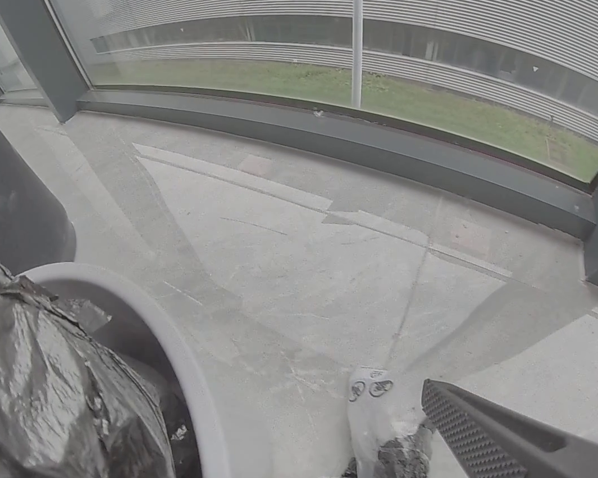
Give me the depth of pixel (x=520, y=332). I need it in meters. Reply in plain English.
Around 0.317 meters.

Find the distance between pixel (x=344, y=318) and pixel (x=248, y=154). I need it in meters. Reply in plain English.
~0.365 meters

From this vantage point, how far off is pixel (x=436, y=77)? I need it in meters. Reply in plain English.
It's about 0.400 meters away.

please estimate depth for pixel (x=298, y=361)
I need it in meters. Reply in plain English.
Estimated at 0.329 meters.

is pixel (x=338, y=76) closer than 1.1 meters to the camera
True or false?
true

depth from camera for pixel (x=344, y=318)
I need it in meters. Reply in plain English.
That's 0.355 meters.

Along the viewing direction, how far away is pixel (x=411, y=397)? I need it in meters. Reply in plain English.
I'd estimate 0.232 meters.

